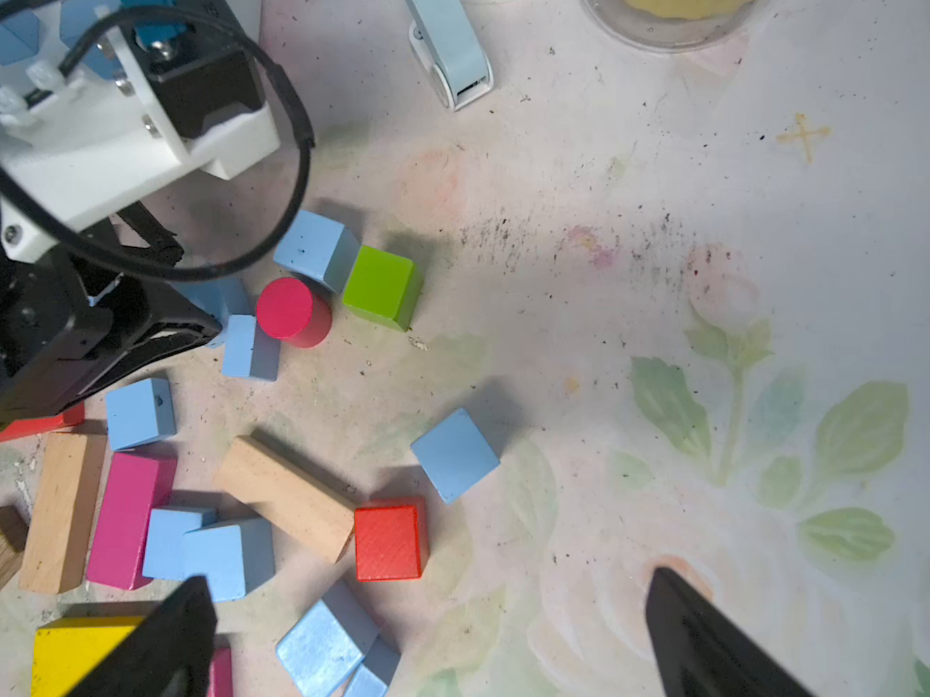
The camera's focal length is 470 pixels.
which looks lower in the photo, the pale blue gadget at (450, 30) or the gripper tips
the gripper tips
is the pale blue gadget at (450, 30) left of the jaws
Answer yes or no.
no
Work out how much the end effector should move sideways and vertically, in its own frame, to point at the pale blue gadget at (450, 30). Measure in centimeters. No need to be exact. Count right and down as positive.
1, -10
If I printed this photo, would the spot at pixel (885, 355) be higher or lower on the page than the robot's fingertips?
higher
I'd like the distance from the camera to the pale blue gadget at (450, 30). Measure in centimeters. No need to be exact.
25
